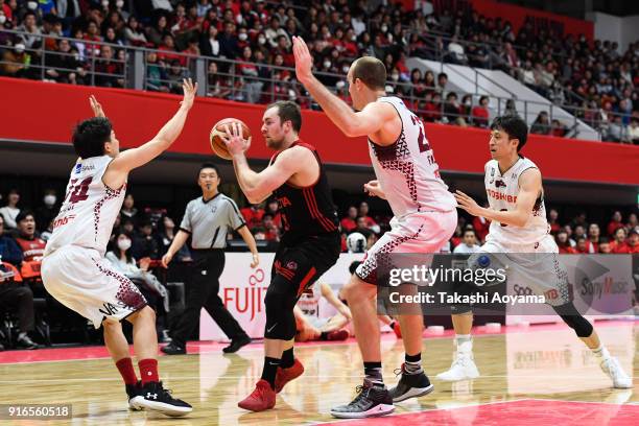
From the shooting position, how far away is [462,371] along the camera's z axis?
8.25m

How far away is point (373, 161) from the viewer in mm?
6609

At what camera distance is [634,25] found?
36.3 metres

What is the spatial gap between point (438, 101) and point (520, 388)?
14.2 meters

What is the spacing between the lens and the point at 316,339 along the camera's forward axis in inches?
557

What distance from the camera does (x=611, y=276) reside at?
1939cm

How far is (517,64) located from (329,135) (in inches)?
473

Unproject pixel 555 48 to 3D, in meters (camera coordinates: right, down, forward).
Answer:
(7.83, -5.45, 31.83)

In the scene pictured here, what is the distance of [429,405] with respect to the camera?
666 centimetres

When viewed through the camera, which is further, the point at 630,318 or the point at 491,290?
the point at 630,318

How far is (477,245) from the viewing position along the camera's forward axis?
18109mm

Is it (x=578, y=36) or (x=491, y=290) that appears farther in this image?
(x=578, y=36)

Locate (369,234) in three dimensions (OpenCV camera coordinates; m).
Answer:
(0.87, 0.37, 16.81)

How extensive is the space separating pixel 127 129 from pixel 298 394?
956cm

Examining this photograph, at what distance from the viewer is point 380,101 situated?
627 centimetres

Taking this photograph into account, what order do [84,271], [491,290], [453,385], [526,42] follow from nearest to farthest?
[84,271], [453,385], [491,290], [526,42]

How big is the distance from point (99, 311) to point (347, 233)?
1159cm

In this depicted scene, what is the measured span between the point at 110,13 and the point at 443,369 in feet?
36.1

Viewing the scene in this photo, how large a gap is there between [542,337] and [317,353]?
4.31 metres

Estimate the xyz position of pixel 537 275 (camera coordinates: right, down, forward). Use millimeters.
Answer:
(1858, 530, 8203)

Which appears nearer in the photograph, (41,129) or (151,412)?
(151,412)

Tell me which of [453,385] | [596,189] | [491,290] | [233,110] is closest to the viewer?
[453,385]

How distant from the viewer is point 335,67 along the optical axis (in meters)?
21.3
